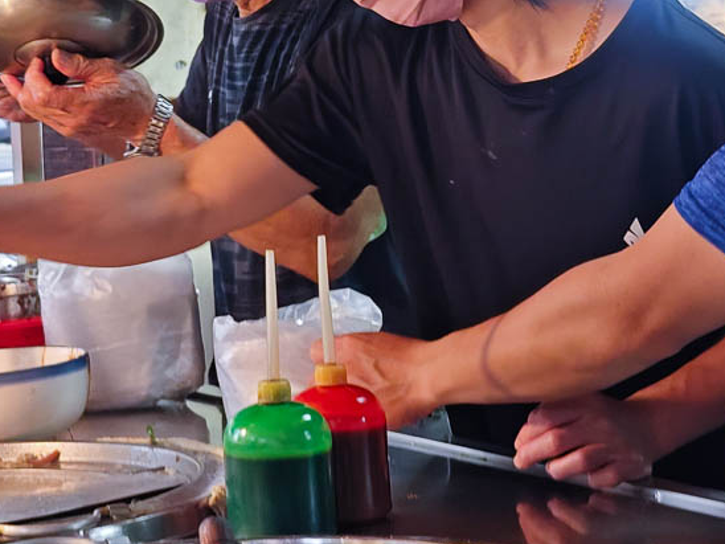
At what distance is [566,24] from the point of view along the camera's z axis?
93.3 inches

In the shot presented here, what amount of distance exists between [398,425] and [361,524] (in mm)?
301

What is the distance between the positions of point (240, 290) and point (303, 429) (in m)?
1.55

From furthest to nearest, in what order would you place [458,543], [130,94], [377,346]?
[130,94] → [377,346] → [458,543]

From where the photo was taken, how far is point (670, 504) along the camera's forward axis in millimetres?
1924

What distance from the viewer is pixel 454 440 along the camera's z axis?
7.64 feet

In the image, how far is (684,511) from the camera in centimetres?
190

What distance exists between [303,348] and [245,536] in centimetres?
41

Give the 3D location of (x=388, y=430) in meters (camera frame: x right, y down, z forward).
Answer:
(0.04, 0.22, 2.28)

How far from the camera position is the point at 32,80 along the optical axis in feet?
9.35

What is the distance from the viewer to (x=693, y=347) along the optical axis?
2.30 metres

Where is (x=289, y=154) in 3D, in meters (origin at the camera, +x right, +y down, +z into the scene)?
(-0.12, -0.19, 2.60)

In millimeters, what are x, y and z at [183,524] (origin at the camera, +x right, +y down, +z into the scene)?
(-210, 296, 1893)

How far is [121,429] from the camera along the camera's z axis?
255 centimetres

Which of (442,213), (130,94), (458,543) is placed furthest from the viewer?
(130,94)

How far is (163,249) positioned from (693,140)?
2.82 feet

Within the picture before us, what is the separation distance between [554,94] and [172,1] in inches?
114

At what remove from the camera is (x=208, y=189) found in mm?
2581

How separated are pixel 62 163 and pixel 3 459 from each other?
2627 millimetres

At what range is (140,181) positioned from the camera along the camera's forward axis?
2534 mm

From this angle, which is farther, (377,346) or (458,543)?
(377,346)

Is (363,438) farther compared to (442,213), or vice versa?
(442,213)

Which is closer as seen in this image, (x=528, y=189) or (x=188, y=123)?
(x=528, y=189)
